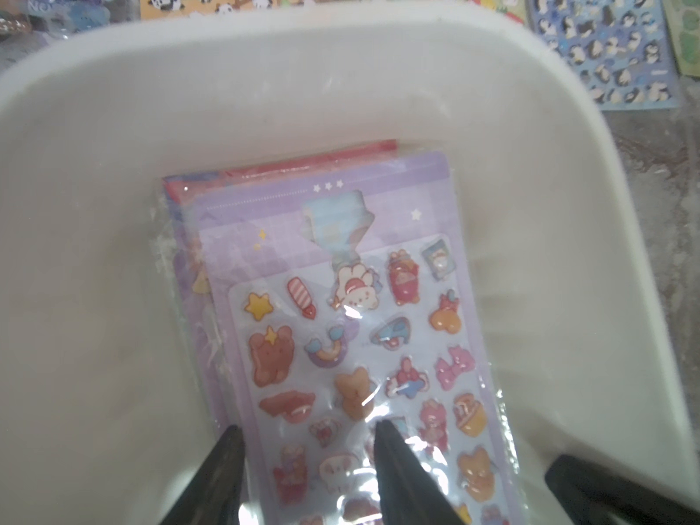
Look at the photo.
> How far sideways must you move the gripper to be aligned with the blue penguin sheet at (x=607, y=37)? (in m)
0.169 m to the right.
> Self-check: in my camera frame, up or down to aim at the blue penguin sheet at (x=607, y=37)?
Up.
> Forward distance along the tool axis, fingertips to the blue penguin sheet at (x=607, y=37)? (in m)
0.143 m.
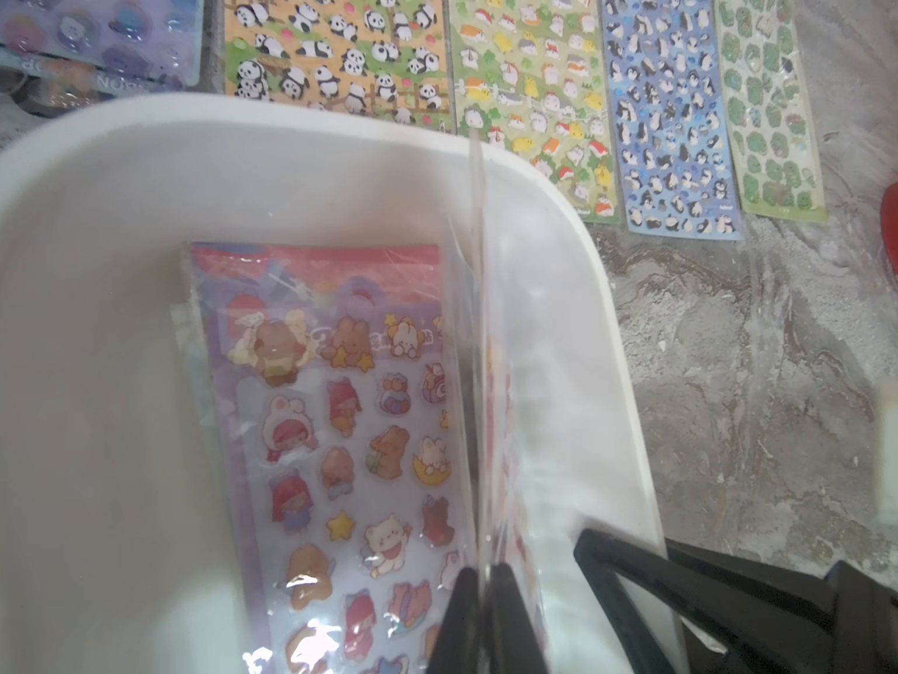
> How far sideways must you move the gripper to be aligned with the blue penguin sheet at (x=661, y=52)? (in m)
0.110 m to the right.
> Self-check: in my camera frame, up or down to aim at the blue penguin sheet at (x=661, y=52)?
Up.
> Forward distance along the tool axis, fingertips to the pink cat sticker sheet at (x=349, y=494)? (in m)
0.038 m.
